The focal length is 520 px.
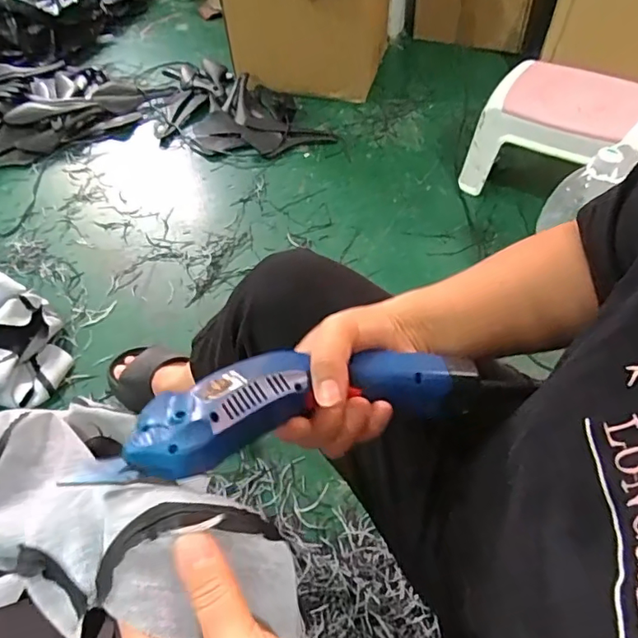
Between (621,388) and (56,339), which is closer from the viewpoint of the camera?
(621,388)

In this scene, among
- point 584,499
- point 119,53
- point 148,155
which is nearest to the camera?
point 584,499

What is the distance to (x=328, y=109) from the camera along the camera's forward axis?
1332 mm

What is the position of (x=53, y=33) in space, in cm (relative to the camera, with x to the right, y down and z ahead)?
(-78.0, -84.1, 148.9)

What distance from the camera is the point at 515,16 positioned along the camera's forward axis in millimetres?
1362

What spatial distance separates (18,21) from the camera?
143.6 centimetres

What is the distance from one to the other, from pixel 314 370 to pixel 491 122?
0.872 meters

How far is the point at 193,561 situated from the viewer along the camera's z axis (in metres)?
0.236

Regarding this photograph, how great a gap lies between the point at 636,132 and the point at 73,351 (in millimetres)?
1071

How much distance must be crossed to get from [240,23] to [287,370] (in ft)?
3.952

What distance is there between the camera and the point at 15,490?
68.3 centimetres

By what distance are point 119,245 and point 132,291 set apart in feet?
0.465

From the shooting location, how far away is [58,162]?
4.084 ft

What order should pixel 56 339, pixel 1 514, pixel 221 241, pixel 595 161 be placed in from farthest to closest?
pixel 221 241 → pixel 56 339 → pixel 595 161 → pixel 1 514

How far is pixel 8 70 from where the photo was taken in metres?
1.317

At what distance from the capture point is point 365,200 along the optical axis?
45.15 inches

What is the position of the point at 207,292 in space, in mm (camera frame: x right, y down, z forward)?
(-219, -52, 1007)

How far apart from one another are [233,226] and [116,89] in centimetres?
58.7

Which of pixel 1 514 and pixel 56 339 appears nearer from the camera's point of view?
pixel 1 514

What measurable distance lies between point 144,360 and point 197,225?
397mm

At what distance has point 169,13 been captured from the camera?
1670 millimetres

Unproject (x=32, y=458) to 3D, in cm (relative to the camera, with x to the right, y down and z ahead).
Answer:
(-40.3, 19.5, 72.1)

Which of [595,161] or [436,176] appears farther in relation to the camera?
[436,176]
